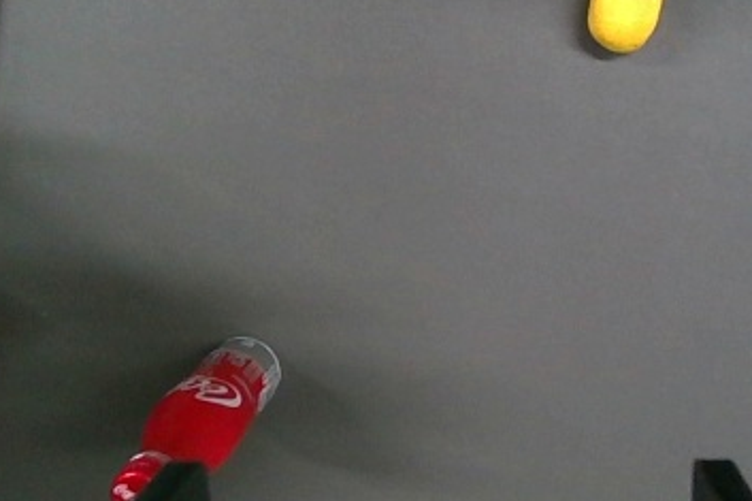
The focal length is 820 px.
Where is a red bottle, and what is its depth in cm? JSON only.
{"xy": [201, 418], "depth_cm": 46.9}
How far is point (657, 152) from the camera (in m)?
0.585
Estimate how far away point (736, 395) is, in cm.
60.7
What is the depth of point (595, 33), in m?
0.542
